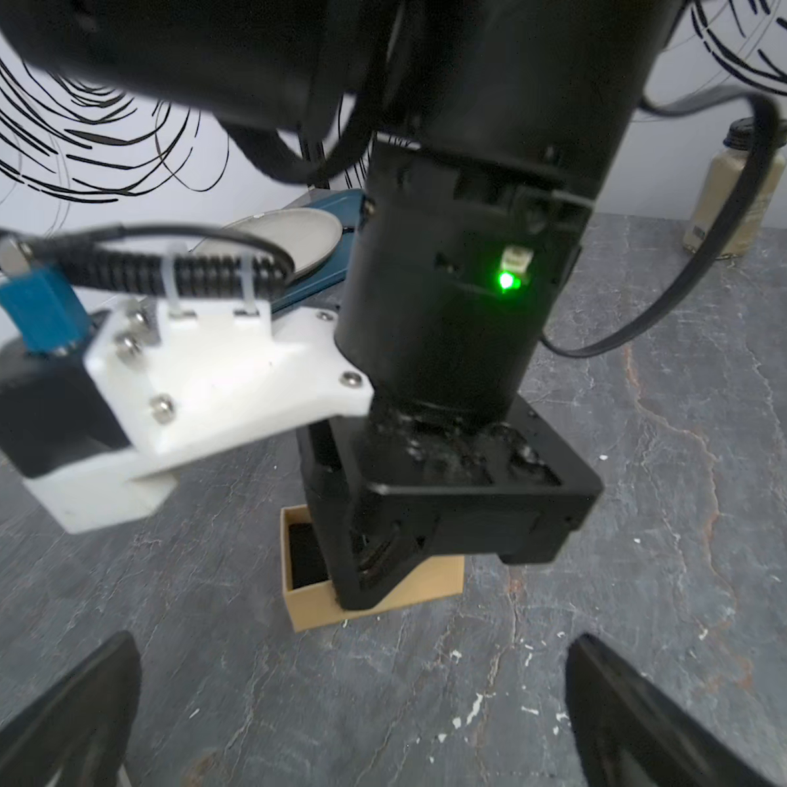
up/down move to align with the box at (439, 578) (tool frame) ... down 94 mm
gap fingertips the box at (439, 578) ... 145 mm
